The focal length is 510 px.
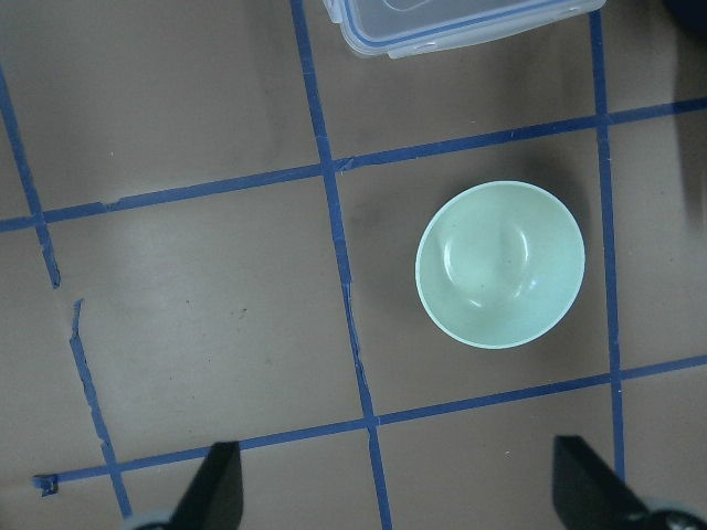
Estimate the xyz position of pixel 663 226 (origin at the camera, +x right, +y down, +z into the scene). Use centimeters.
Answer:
(27.3, -3.4, 45.5)

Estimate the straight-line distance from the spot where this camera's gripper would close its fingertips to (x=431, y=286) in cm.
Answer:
27.5

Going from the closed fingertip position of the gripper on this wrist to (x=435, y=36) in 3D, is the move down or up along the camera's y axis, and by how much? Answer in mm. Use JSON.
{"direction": "up", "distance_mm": 208}

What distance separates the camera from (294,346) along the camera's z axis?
0.46 meters

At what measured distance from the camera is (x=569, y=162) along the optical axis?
0.44m

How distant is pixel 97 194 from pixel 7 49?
12.7cm

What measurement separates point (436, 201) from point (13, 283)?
1.201 ft

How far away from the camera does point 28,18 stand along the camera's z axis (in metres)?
0.39

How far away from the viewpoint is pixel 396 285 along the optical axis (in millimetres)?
453

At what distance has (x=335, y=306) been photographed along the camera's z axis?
1.489 ft

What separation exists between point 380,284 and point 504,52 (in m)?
0.22

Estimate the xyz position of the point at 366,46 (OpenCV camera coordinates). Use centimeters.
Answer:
(0.7, -14.4, 33.9)

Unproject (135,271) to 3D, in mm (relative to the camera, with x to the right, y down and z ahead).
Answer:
(-188, 5, 437)

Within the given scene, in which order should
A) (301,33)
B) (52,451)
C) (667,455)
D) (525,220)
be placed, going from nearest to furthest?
(301,33) < (525,220) < (52,451) < (667,455)

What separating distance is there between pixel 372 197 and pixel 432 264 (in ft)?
0.25

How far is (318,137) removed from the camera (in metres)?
0.42

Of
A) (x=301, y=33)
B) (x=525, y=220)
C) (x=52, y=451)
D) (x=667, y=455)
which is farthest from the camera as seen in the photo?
(x=667, y=455)

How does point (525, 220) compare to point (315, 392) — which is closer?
point (525, 220)

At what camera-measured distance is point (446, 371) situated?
47.4 centimetres

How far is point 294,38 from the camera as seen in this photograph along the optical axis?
40.4 centimetres

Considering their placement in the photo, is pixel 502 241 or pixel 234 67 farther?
pixel 502 241

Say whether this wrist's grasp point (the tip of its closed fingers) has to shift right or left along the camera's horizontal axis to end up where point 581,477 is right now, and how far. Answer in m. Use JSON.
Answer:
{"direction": "right", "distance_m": 0.044}

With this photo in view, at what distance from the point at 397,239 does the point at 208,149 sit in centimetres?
17.4

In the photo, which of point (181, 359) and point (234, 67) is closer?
point (234, 67)

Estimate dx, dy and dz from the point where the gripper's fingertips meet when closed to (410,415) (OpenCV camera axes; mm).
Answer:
(39, 83, 321)

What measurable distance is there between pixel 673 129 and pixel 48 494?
649 mm

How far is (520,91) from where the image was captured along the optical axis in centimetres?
42.2
